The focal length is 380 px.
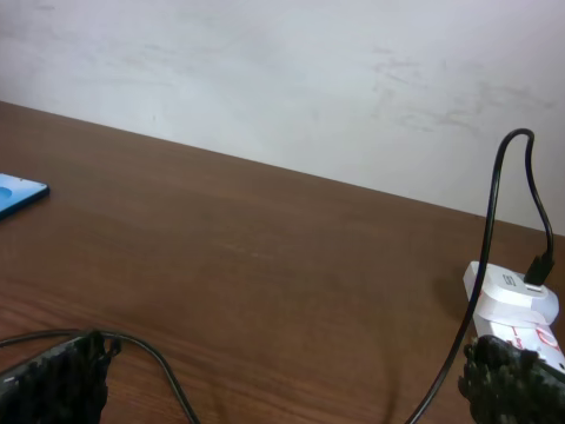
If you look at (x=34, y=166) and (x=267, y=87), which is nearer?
(x=34, y=166)

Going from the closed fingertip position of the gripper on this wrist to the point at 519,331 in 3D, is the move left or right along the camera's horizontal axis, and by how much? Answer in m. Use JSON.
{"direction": "right", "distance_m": 0.209}

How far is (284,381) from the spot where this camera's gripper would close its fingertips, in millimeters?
214

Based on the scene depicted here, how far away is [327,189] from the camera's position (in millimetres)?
596

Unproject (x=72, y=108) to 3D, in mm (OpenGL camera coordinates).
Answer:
(-369, 181, -675)

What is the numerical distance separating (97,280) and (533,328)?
396 millimetres

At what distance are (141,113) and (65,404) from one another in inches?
25.03

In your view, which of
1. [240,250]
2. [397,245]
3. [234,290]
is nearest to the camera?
[234,290]

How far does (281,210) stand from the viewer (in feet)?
1.694

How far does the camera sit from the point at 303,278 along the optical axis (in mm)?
397

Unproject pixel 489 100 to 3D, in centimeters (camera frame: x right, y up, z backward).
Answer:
(28.6, 15.4, -51.7)

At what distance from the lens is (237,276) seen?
1.260 ft

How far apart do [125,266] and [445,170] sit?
46.5cm

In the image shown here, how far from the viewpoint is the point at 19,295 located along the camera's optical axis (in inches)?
12.55

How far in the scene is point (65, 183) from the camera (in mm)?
488

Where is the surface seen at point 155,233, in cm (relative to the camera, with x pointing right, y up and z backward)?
(-13.9, -2.4, -42.5)

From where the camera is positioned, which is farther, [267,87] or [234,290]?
[267,87]

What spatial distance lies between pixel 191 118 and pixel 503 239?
0.519m

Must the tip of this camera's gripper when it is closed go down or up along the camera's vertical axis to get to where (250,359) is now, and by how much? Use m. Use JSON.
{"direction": "down", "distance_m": 0.081}

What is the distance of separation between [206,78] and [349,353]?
465mm

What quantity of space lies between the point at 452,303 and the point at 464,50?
33.2 centimetres

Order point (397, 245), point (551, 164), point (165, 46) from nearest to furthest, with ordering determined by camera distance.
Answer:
point (397, 245), point (551, 164), point (165, 46)

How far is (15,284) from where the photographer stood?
0.328 meters

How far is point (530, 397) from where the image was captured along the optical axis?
0.233ft

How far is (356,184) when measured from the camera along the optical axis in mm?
622

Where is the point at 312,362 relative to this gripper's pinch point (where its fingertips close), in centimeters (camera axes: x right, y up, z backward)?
(2.2, -8.6, -21.2)

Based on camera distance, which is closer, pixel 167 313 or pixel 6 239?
pixel 167 313
